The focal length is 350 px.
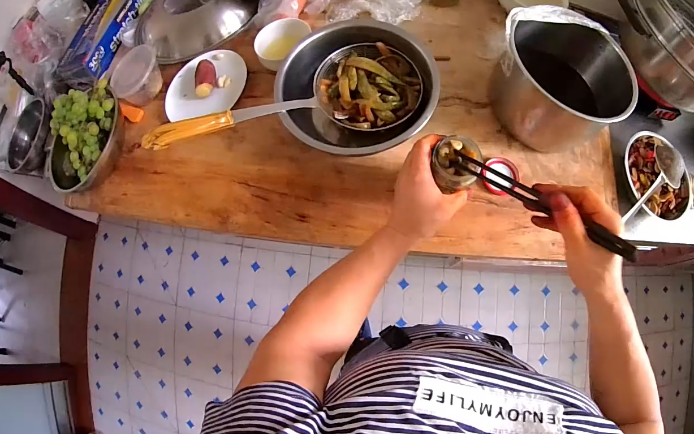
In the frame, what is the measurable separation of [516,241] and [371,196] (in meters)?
0.242

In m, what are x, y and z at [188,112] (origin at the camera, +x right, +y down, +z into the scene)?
(-0.308, -0.186, 0.586)

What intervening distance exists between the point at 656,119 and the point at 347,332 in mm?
869

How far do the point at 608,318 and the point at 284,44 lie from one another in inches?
25.85

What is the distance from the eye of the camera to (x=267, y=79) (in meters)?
0.609

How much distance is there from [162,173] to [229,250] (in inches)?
36.25

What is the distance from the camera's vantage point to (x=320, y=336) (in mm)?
346

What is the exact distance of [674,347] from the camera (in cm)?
104.8

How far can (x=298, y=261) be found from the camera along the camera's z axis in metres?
1.421

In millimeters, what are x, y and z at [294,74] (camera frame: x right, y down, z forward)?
(-93, -222, 519)

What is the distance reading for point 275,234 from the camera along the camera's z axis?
1.753 feet

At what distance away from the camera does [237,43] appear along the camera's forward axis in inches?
25.28

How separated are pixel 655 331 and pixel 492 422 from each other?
1683 mm

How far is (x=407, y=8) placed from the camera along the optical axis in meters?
0.617

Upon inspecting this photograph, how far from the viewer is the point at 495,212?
1.686 feet

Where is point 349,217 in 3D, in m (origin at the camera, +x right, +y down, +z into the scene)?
(0.004, 0.001, 0.523)

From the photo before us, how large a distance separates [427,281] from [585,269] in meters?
1.101

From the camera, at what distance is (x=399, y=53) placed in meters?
0.542
